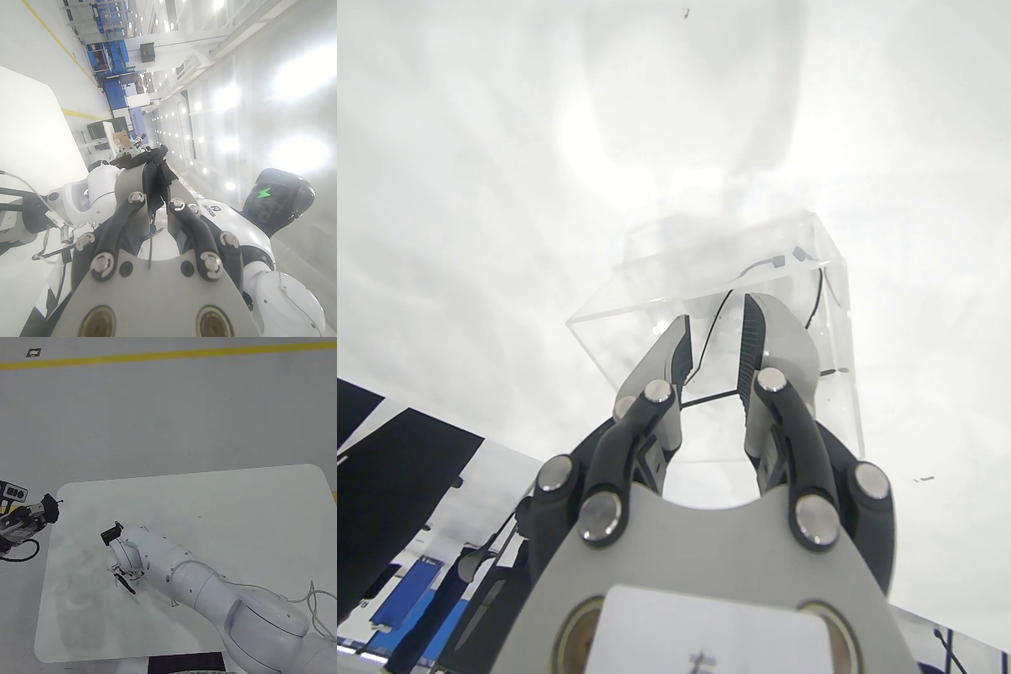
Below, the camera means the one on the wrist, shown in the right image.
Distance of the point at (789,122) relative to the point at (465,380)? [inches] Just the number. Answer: 10.2
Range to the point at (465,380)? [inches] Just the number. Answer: 9.2
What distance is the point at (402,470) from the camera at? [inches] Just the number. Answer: 23.0
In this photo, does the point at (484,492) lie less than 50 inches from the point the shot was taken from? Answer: no
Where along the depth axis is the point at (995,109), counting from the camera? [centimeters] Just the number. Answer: 6.6
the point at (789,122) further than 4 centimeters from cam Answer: yes
